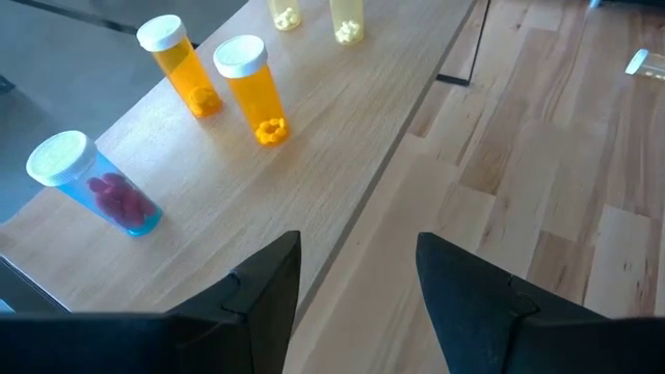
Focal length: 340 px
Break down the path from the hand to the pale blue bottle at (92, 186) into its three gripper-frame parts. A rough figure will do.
left by 0.12 meters, then up by 0.00 meters, then forward by 0.05 meters
